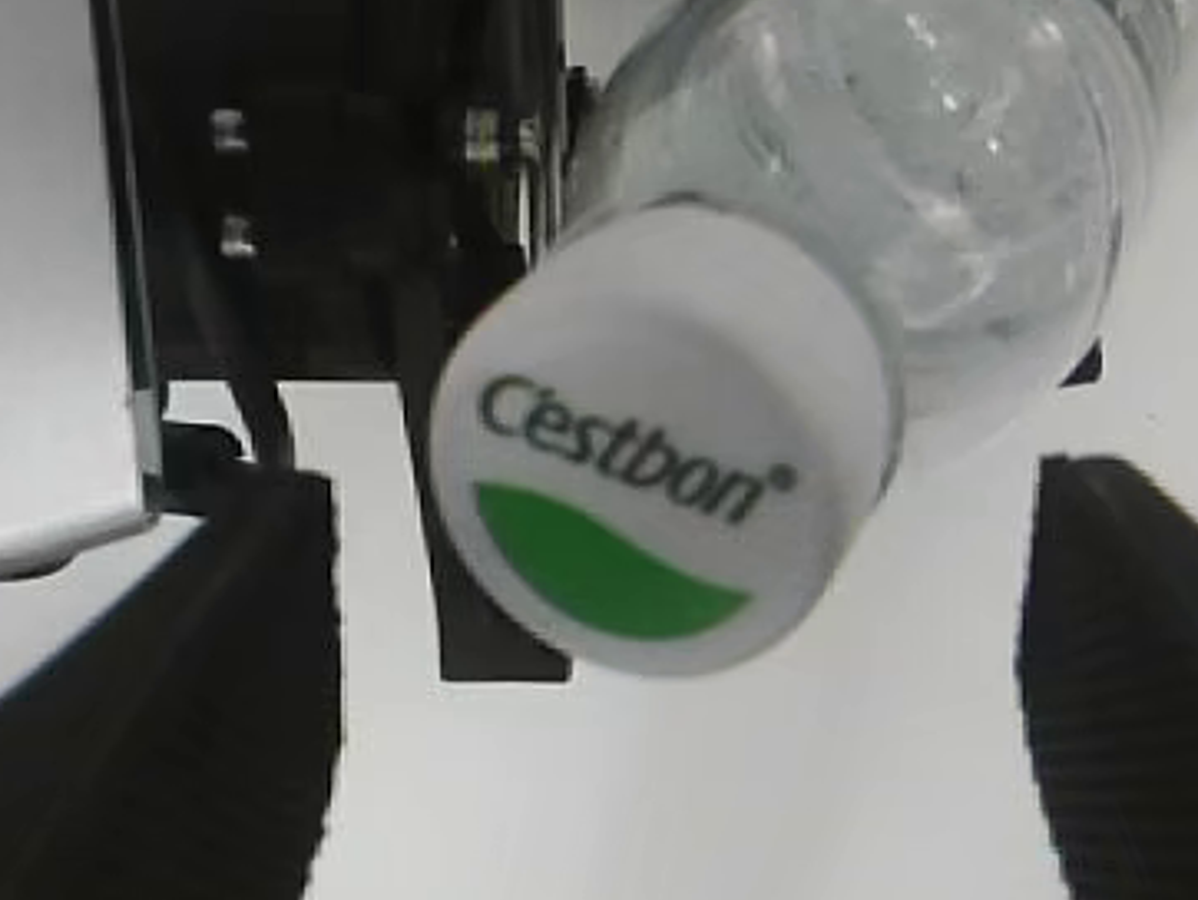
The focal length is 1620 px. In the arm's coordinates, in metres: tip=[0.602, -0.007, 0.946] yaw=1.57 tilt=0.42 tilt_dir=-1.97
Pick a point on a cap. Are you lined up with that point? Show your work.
Cap: at (663, 458)
Where the gripper would land: (684, 586)
Offset right in the picture ≈ -0.002 m
Offset up in the picture ≈ 0.010 m
Picture right, in the arm's axes = (cos(yaw), sin(yaw)) = (cos(1.57), sin(1.57)) = (0.001, 1.000)
Picture up, in the arm's axes = (-sin(yaw), cos(yaw)) = (-1.000, 0.001)
Move = offset right × picture right + offset up × picture up = -0.002 × (0.001, 1.000) + 0.010 × (-1.000, 0.001) = (-0.010, -0.002) m
Goal = tip + move = (0.602, -0.007) + (-0.010, -0.002) = (0.592, -0.009) m
Length of the move = √((-0.010)² + (-0.002)²) = 0.010 m
Lined up (within 0.02 m)? 0.010 < 0.02, so yes
